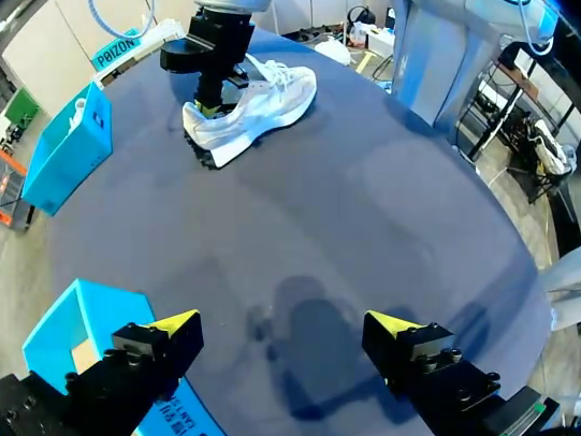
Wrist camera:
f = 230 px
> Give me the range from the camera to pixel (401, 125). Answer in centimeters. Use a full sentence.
The estimated depth of pixel (401, 125) from the camera is 39.9 centimetres.
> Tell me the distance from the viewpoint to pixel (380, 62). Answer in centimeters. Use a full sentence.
The camera sees pixel (380, 62) at a depth of 177.9 centimetres.
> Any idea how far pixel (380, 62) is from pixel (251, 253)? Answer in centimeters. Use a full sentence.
In the real scene, pixel (380, 62) and pixel (251, 253) are separated by 240.0 centimetres, point to point.
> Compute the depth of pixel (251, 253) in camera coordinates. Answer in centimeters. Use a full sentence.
Pixel (251, 253) has a depth from the camera of 31.7 centimetres.
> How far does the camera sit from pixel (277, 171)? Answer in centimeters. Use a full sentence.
Seen from the camera, pixel (277, 171) lies at a depth of 37.0 centimetres.
